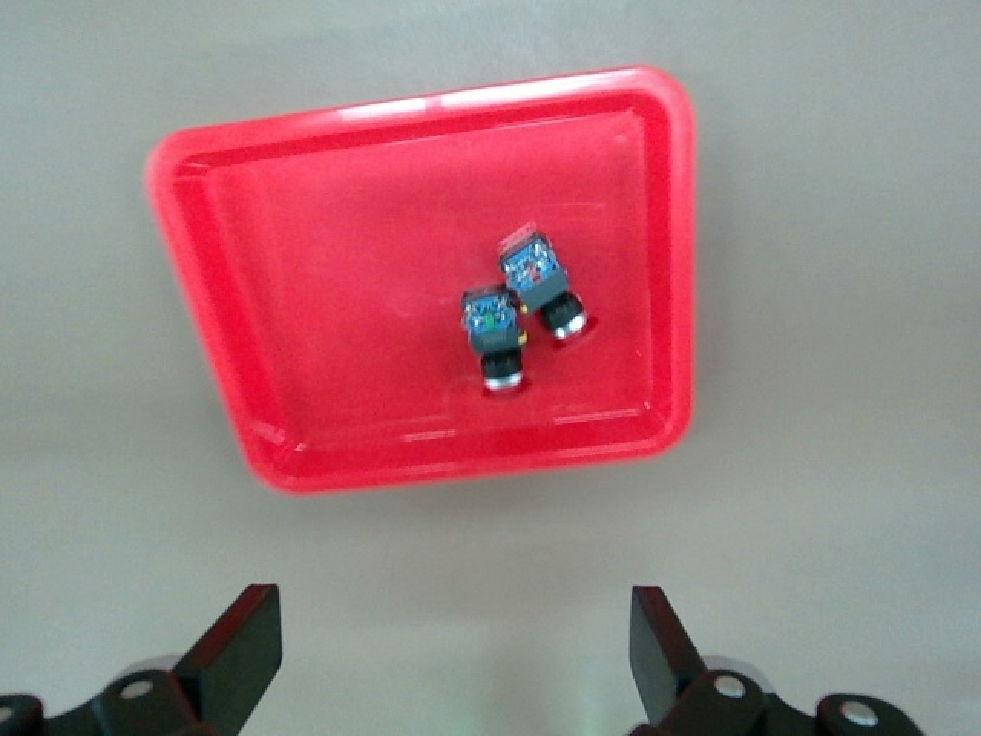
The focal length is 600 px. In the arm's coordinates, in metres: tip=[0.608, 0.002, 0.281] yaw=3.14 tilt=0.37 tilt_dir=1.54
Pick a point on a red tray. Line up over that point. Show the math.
Red tray: at (328, 233)
Spot straight below the gripper: (482, 289)
Error right in the image ≈ -0.104 m
Error up in the image ≈ 0.039 m
Image right, in the arm's axes = (cos(yaw), sin(yaw)) = (cos(3.14), sin(3.14)) = (-1.000, 0.002)
Image up, in the arm's axes = (-sin(yaw), cos(yaw)) = (-0.002, -1.000)
Move = error right × image right + error up × image up = -0.104 × (-1.000, 0.002) + 0.039 × (-0.002, -1.000) = (0.104, -0.039) m
Target = tip + move = (0.608, 0.002) + (0.104, -0.039) = (0.712, -0.037) m
Length of the move = √(0.104² + (-0.039)²) = 0.111 m
Already lined up (within 0.02 m)? 0.111 ≥ 0.02, so no
